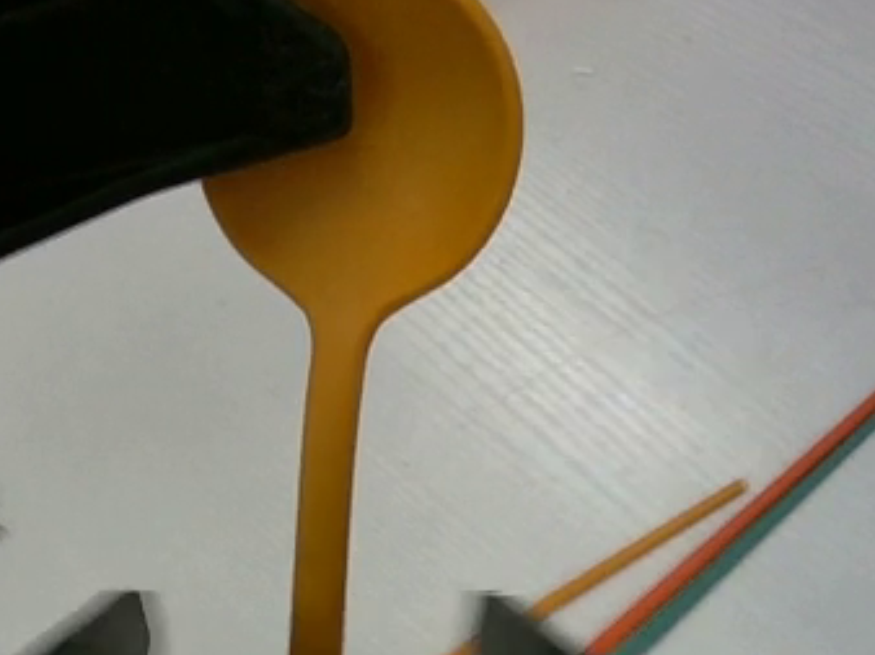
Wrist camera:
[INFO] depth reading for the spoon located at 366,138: 0.127 m.
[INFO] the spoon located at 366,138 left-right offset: 0.007 m to the right.
